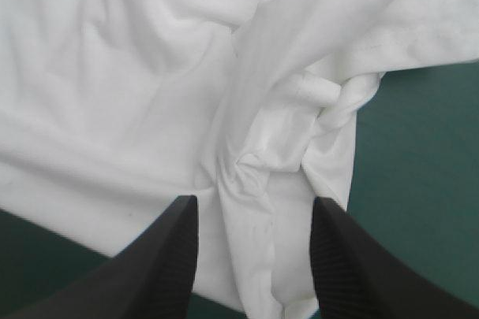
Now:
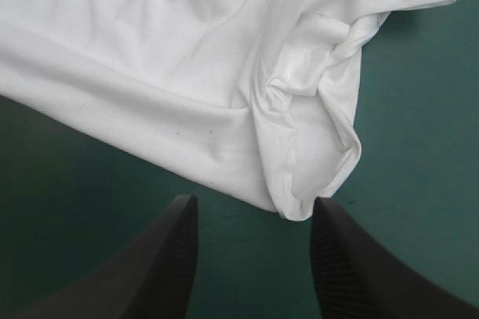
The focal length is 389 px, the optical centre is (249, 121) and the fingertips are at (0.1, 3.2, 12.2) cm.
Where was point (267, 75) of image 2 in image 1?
[234, 153]
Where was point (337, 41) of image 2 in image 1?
[324, 105]
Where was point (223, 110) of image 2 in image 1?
[183, 191]
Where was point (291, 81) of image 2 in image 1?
[267, 156]
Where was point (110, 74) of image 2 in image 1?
[42, 143]
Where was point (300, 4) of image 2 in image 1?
[272, 73]
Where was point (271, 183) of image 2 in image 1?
[243, 292]
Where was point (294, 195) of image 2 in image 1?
[274, 295]
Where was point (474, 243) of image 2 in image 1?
out of view
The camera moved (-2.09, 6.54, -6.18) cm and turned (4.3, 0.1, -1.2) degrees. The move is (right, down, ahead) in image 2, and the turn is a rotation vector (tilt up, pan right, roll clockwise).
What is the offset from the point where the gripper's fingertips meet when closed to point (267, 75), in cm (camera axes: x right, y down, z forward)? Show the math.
In image 1: (234, 153)
Lens distortion: small
With the camera's turn undone = (234, 153) rotated by (-4.3, -0.1, 1.2) degrees = (232, 182)
Parallax in y = 182 - 75 = 107 px
Pixels from centre = 182 - 121 = 61 px
Depth = (focal length × move down - pixels from centre × move ahead) / parallax = (389 × 6.54 - 61 × (-6.18)) / 107 = (2544.06 - (-376.98)) / 107 = 2921.04 / 107 = 27.3 cm
Right of the camera = (x - centre x) × depth / focal length = (267 - 249) × 27.3 / 389 = 1.3 cm
Down from the camera = (y - centre y) × depth / focal length = (75 - 121) × 27.3 / 389 = -3.2 cm
Offset = (right, down, depth) - fingertips = (1.3, -3.2, 27.3) - (0.1, 3.2, 12.2) = (1.2, -6.4, 15.1) cm
Between the fingers? no
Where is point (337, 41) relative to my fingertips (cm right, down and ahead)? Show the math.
In image 1: (324, 105)
Lens distortion: small
With the camera's turn undone = (324, 105) rotated by (-4.3, -0.1, 1.2) degrees = (323, 136)
Parallax in y = 136 - 41 = 95 px
Pixels from centre = 136 - 121 = 15 px
Depth = (focal length × move down - pixels from centre × move ahead) / parallax = (389 × 6.54 - 15 × (-6.18)) / 95 = (2544.06 - (-92.7)) / 95 = 2636.76 / 95 = 27.8 cm
Right of the camera = (x - centre x) × depth / focal length = (337 - 249) × 27.8 / 389 = 6.3 cm
Down from the camera = (y - centre y) × depth / focal length = (41 - 121) × 27.8 / 389 = -5.7 cm
Offset = (right, down, depth) - fingertips = (6.3, -5.7, 27.8) - (0.1, 3.2, 12.2) = (6.2, -8.9, 15.6) cm
Between the fingers? no
